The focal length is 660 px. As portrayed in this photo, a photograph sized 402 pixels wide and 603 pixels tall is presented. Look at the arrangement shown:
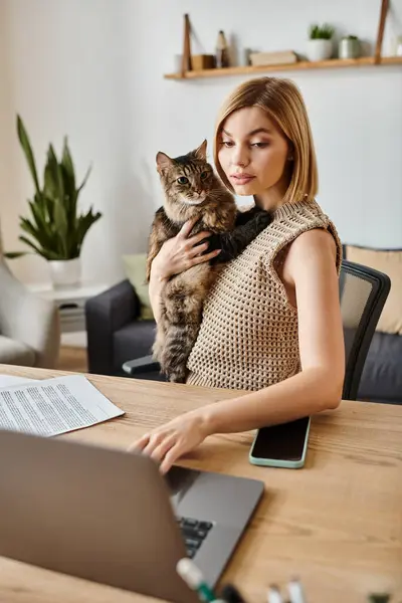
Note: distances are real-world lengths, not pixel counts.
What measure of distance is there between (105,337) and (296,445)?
7.42 feet

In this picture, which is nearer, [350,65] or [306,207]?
[306,207]

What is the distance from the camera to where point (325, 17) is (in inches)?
125

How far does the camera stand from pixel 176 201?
5.51ft

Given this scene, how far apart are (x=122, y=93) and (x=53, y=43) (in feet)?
1.55

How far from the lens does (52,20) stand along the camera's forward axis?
11.8ft

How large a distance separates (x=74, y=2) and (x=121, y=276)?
1507 millimetres

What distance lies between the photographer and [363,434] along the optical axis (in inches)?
43.0

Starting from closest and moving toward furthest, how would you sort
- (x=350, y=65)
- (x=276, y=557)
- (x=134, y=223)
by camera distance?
(x=276, y=557) < (x=350, y=65) < (x=134, y=223)

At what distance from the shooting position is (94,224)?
3.86 metres

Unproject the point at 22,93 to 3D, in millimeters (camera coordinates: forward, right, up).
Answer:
(3783, -1019, 1185)

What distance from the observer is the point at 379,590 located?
2.37 feet

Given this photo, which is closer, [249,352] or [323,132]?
[249,352]

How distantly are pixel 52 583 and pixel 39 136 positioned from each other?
11.1ft

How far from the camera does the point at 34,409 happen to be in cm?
121

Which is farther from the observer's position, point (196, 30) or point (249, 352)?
point (196, 30)

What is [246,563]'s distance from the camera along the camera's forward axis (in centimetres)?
78

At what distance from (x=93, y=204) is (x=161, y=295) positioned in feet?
7.71

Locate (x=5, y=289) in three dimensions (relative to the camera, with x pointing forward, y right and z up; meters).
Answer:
(3.03, -0.89, 0.05)

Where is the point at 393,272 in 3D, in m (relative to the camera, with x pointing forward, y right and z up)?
(3.05, 0.89, 0.13)

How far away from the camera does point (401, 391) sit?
9.11ft

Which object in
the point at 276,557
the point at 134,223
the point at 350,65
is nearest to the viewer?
the point at 276,557

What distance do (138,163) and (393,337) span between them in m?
1.69
